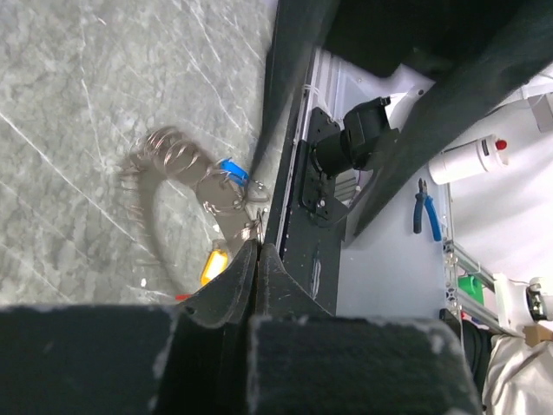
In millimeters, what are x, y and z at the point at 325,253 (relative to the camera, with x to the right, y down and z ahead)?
(74, 70, 521)

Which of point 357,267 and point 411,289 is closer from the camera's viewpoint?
point 357,267

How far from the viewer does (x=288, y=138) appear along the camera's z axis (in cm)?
54.9

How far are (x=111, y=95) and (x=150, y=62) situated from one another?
0.073 metres

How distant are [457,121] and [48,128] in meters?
0.340

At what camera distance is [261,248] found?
0.135m

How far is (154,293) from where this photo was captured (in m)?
0.338

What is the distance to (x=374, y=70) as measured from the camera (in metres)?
0.153

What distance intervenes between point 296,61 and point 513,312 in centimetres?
103.6

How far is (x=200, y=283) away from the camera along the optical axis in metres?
0.374

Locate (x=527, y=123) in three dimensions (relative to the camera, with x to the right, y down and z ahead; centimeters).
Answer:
(66.7, -22.3, 89.7)

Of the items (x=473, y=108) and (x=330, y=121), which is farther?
(x=330, y=121)

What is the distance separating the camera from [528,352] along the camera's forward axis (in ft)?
2.611

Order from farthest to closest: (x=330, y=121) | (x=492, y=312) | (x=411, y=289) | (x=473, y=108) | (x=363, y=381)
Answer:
1. (x=492, y=312)
2. (x=411, y=289)
3. (x=330, y=121)
4. (x=473, y=108)
5. (x=363, y=381)

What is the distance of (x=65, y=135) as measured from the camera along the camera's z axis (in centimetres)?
31.9

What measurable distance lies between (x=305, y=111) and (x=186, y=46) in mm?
227

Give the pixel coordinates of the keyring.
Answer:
(173,159)

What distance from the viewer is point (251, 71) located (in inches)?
20.52
